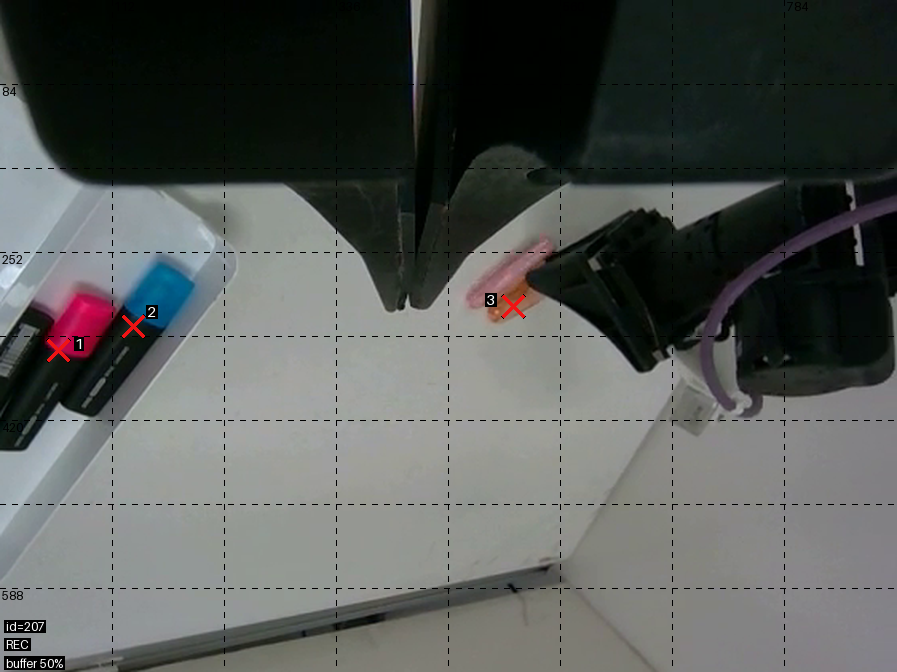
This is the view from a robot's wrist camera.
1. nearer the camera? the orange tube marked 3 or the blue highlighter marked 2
blue highlighter
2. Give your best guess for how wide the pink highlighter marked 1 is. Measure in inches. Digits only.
0.9
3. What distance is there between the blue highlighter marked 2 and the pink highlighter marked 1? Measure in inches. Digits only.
1.6
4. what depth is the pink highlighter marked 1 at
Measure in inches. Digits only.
13.4
